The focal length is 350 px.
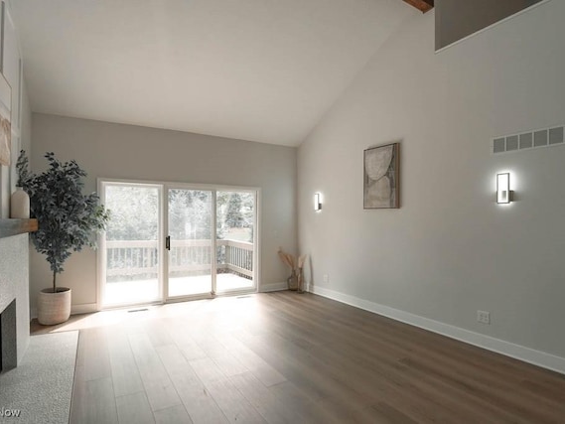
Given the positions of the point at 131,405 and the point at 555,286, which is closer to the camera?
the point at 131,405

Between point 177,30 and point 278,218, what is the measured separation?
376 centimetres

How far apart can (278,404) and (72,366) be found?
2.05m

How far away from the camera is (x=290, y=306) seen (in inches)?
218

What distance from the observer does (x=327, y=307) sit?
5456 mm

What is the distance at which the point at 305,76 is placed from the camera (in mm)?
5356

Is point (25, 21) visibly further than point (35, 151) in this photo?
No

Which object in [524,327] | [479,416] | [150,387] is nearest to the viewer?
[479,416]

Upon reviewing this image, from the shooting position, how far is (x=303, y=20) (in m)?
4.42

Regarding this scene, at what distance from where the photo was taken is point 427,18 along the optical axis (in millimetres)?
4432

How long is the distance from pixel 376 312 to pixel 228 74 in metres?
4.09

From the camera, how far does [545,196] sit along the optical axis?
3.31 meters

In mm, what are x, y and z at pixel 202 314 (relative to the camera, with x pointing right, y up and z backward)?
(-1179, -1499, -5056)

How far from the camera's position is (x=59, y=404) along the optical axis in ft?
8.50

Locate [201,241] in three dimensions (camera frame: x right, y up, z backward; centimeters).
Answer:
(-143, -52, -606)

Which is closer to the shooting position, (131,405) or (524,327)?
(131,405)

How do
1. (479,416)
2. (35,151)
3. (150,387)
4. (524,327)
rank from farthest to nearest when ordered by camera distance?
(35,151), (524,327), (150,387), (479,416)

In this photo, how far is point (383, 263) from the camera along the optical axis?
5.03 m

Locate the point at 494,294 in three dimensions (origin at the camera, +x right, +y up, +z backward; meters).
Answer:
(2.27, -0.88, -3.69)

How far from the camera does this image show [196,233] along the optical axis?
6025mm

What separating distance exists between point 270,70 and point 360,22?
139cm

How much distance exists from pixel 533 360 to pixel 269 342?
2647mm

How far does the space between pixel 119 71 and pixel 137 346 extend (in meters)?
3.46
